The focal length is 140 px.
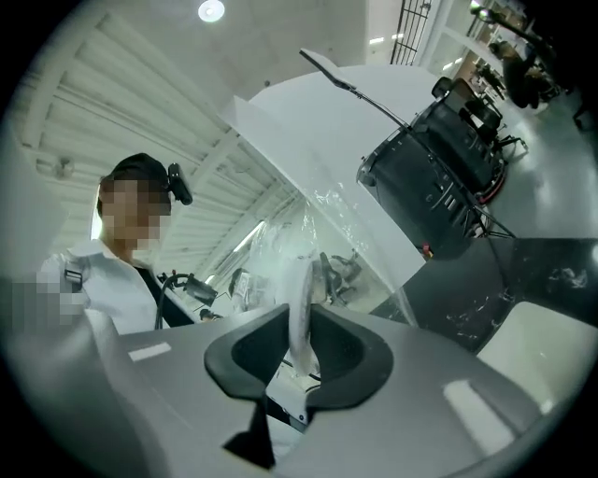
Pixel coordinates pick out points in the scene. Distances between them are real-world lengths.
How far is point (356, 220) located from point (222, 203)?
8.185ft

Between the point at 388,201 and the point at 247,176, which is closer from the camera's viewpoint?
the point at 388,201

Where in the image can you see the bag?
(327, 219)

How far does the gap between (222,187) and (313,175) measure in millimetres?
1981

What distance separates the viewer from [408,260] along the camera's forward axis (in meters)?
0.635

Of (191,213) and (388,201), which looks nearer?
(388,201)

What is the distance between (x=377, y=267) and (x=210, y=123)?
2062 millimetres

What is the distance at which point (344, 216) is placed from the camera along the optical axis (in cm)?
70.9

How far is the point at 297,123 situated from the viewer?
3.796ft

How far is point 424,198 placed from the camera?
2.365 feet

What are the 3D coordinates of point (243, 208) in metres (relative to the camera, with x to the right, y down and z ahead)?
(-1.283, -0.637, 2.999)

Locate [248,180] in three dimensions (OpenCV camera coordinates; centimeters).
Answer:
(-96.6, -103.6, 240.1)

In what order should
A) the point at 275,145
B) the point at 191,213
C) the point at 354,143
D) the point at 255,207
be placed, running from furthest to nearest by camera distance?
the point at 255,207 → the point at 191,213 → the point at 354,143 → the point at 275,145

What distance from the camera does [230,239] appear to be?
3276 mm

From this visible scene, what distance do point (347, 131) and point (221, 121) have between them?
139.5 cm

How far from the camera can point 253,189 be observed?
272.2cm

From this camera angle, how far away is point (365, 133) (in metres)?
1.048

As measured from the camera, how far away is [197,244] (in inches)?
106.81
